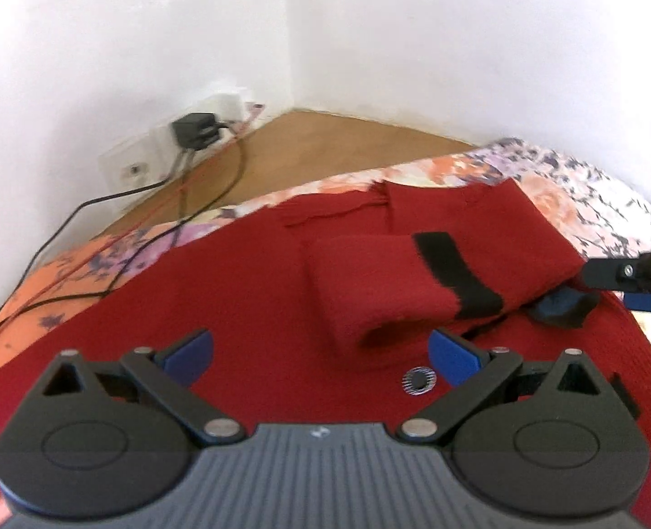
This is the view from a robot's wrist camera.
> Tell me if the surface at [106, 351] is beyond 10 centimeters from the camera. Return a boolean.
true
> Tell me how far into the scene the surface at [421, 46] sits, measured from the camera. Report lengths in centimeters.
about 46.1 centimeters
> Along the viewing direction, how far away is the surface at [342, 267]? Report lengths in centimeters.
about 28.3 centimeters
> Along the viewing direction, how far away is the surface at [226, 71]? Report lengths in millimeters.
about 486 millimeters
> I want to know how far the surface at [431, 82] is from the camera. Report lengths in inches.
about 19.6 inches
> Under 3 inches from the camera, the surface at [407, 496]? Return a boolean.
true
